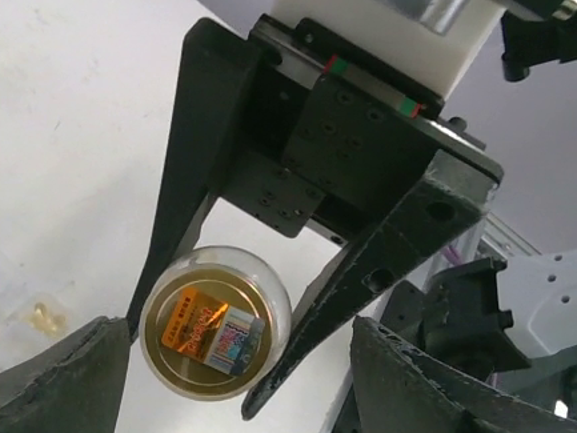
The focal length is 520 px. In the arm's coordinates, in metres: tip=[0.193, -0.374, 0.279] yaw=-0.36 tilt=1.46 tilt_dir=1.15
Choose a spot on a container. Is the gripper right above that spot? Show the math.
Container: pixel (216, 317)
Going straight down, the gripper lands at: (236, 326)
Offset right in the image ≈ -0.006 m
Offset up in the image ≈ 0.002 m
Image right, in the arm's axes = (cos(yaw), sin(yaw)) = (cos(-0.36), sin(-0.36)) = (0.936, -0.352)
Image up, in the arm's axes = (-sin(yaw), cos(yaw)) = (0.352, 0.936)
Move = offset right × image right + offset up × image up = -0.006 × (0.936, -0.352) + 0.002 × (0.352, 0.936) = (-0.005, 0.004) m
New position = tip + move = (0.193, -0.374) + (-0.005, 0.004) = (0.188, -0.370) m
Length of the move = √((-0.005)² + 0.004²) = 0.006 m
Lined up (within 0.02 m)? 0.006 < 0.02, so yes
